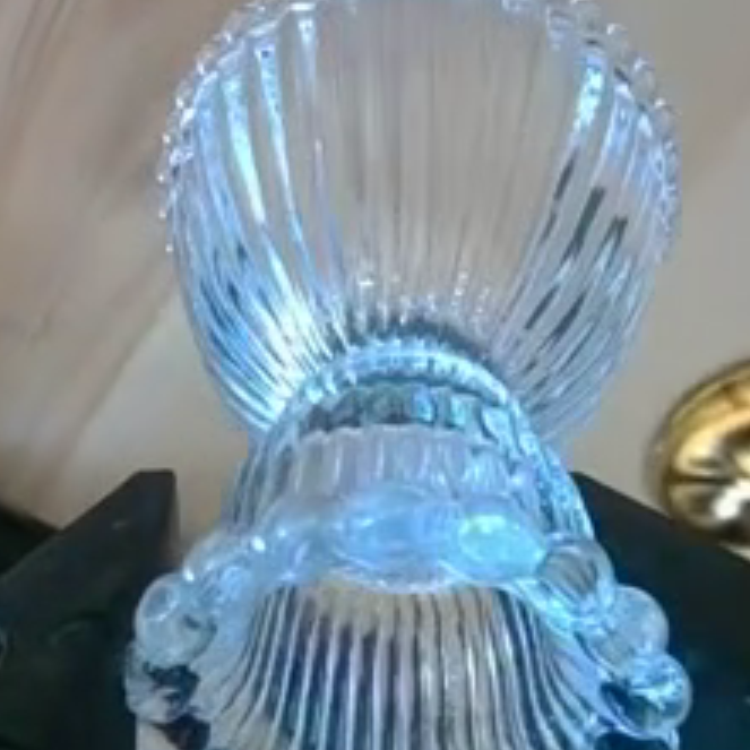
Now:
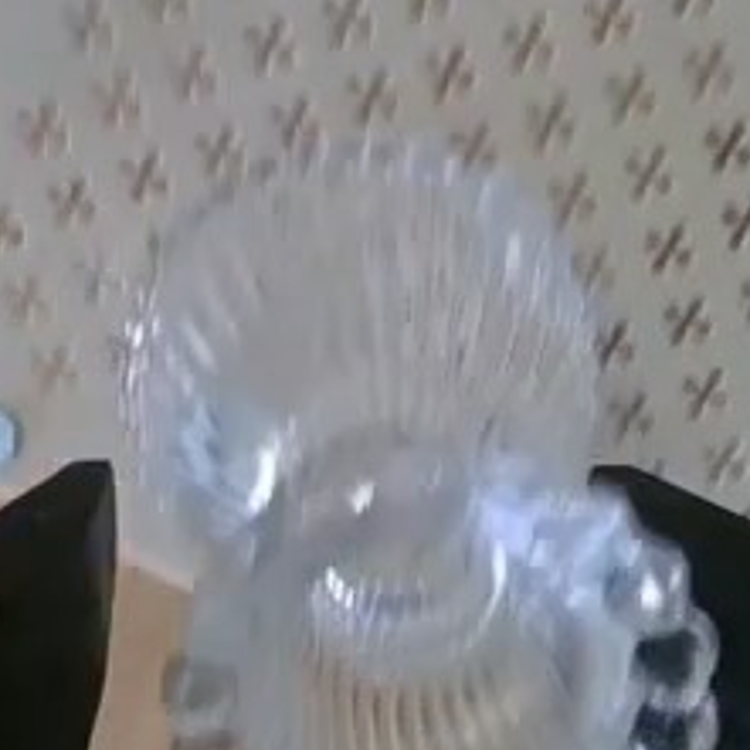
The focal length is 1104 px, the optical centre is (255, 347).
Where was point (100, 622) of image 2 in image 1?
on the gripper
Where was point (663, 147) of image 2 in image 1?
out of view
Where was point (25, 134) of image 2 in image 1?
out of view
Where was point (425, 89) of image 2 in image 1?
out of view
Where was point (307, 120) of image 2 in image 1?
out of view
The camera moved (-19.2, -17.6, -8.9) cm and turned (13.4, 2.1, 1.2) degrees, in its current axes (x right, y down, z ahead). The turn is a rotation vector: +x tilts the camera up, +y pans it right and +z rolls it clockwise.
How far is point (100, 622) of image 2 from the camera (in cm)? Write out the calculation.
Match in image 1: it moves with the camera, so can't triangulate
Depth by eye ≈ 9.7 cm
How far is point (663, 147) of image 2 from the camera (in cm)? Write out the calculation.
Match in image 1: out of view, so can't triangulate
Depth by eye ≈ 15.3 cm
